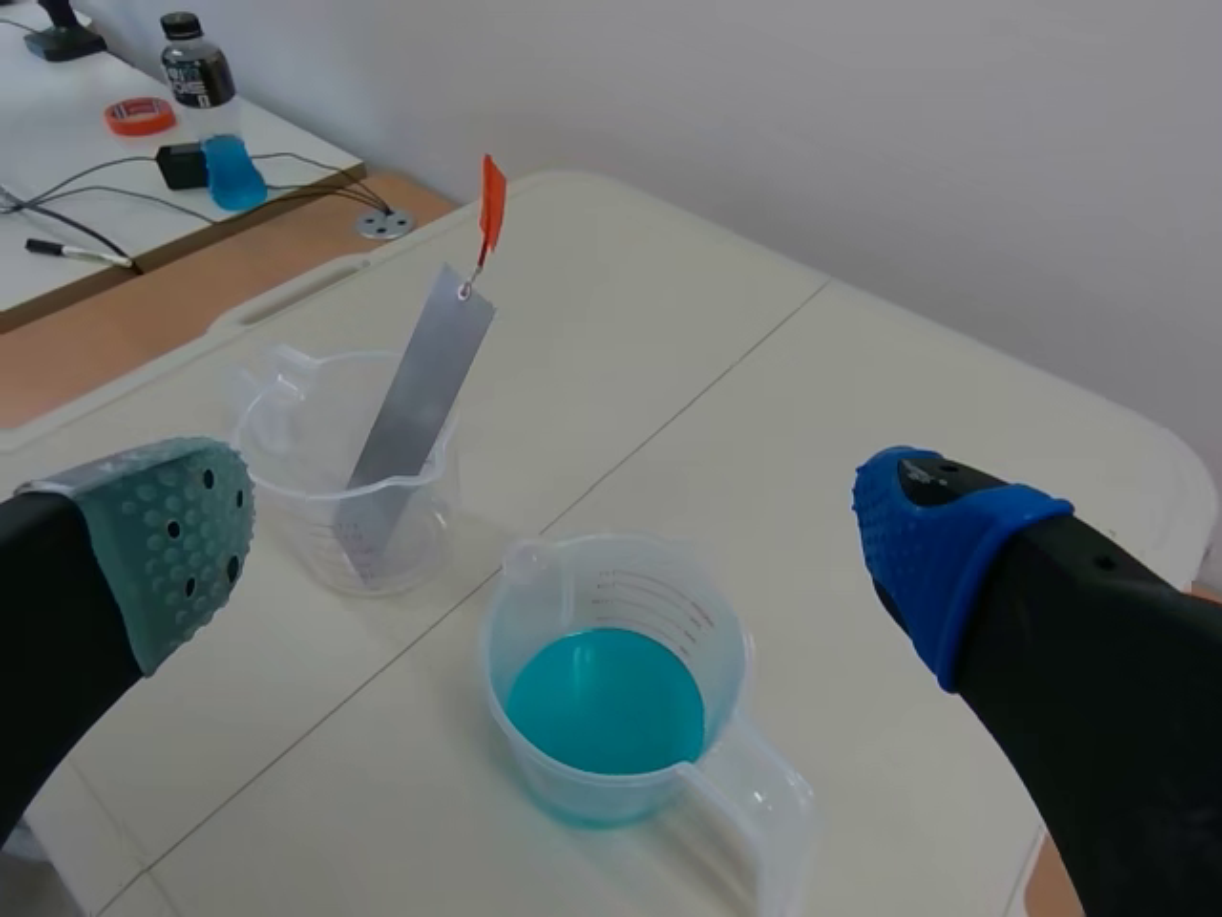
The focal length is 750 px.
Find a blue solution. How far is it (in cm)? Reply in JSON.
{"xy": [235, 182], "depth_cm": 96.8}
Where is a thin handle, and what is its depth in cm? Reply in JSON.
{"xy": [745, 774], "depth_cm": 30.7}
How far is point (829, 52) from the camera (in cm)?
60.8
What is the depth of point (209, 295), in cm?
86.8
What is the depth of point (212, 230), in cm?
94.4
